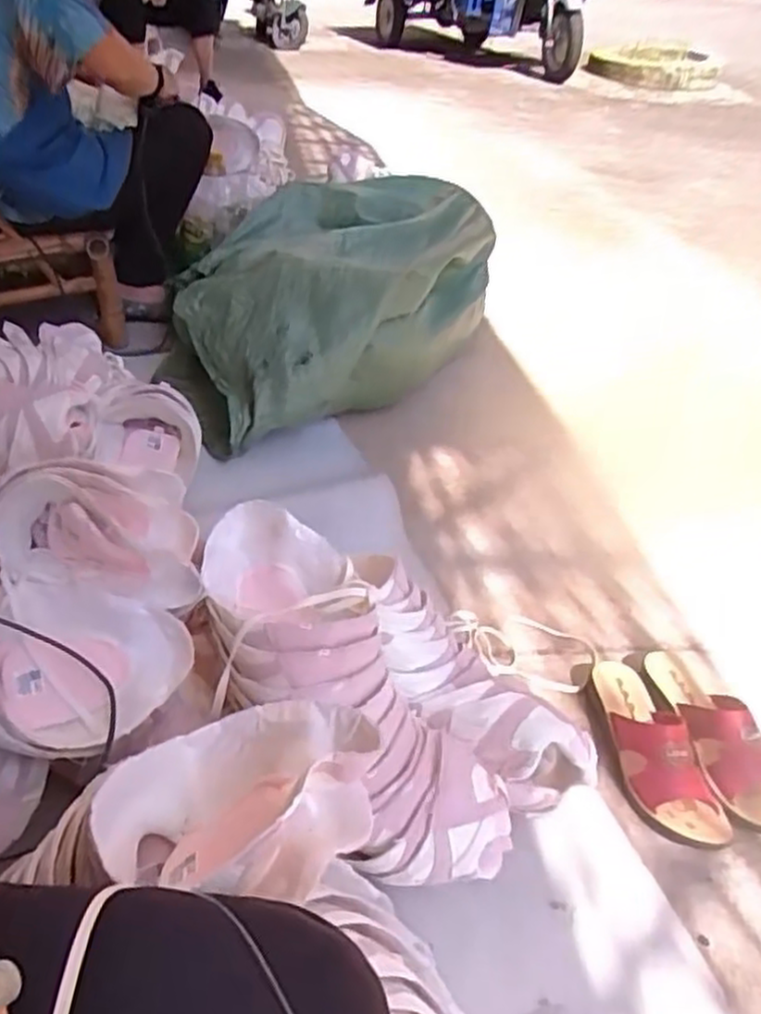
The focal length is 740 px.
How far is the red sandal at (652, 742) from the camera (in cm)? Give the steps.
Edge pixels: (610, 661), (695, 846)
True span: about 23.3 cm
Apparent span = sqrt((695 - 610)^2 + (846 - 661)^2) = 204 px
Distance from the camera = focal length * true span / apparent span = 740 * 23.3 / 204 = 84.5 cm
